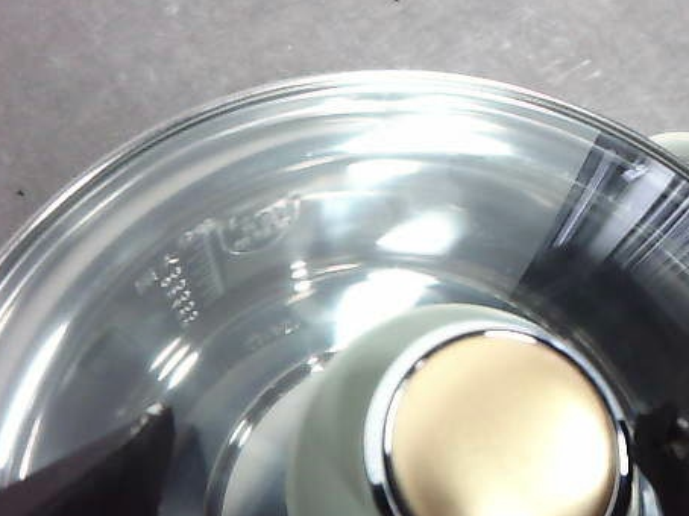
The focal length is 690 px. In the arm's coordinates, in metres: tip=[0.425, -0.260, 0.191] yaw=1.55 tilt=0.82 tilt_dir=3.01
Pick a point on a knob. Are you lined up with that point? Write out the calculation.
Knob: pixel (500, 456)
Where the gripper would land if lowered vertically: (408, 426)
Offset right in the image ≈ 0.014 m
Offset up in the image ≈ -0.009 m
Image right, in the arm's axes = (cos(yaw), sin(yaw)) = (cos(1.55), sin(1.55)) = (0.021, 1.000)
Image up, in the arm's axes = (-sin(yaw), cos(yaw)) = (-1.000, 0.021)
Move = offset right × image right + offset up × image up = 0.014 × (0.021, 1.000) + (-0.009) × (-1.000, 0.021) = (0.009, 0.014) m
Goal = tip + move = (0.425, -0.260) + (0.009, 0.014) = (0.434, -0.246) m
Distance to move = √(0.009² + 0.014²) = 0.017 m
Lined up (within 0.02 m)? 0.017 < 0.02, so yes
